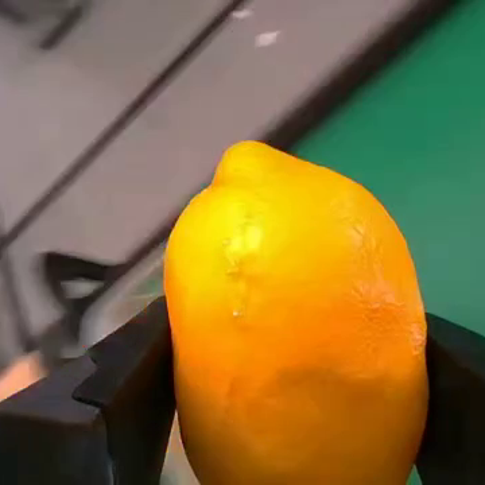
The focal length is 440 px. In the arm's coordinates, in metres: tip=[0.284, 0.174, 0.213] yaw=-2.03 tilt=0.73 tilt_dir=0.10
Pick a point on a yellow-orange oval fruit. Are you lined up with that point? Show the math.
Yellow-orange oval fruit: at (294, 336)
Going straight down, the gripper lands at: (276, 323)
Error right in the image ≈ 0.016 m
Error up in the image ≈ -0.005 m
Image right, in the arm's axes = (cos(yaw), sin(yaw)) = (cos(-2.03), sin(-2.03)) = (-0.443, -0.896)
Image up, in the arm's axes = (-sin(yaw), cos(yaw)) = (0.896, -0.443)
Move = error right × image right + error up × image up = 0.016 × (-0.443, -0.896) + (-0.005) × (0.896, -0.443) = (-0.012, -0.012) m
New position = tip + move = (0.284, 0.174) + (-0.012, -0.012) = (0.272, 0.162) m
Length of the move = √((-0.012)² + (-0.012)²) = 0.017 m
Lined up (within 0.02 m)? 0.017 < 0.02, so yes
